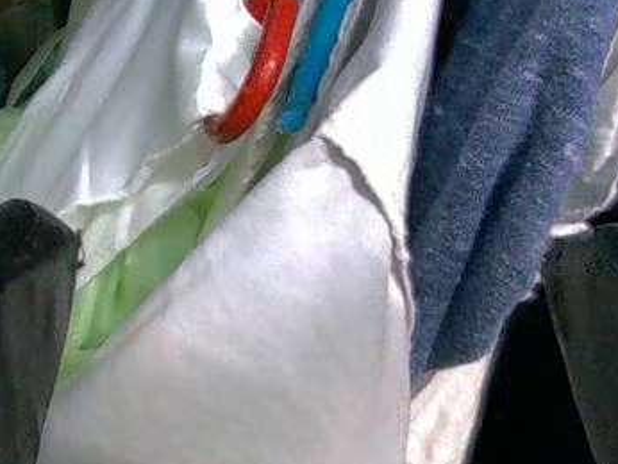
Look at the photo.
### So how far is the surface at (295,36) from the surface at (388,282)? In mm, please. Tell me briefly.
The distance is about 59 mm.

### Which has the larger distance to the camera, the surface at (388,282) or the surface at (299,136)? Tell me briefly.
The surface at (299,136).

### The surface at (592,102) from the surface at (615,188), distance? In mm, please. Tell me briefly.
About 27 mm, straight-line.

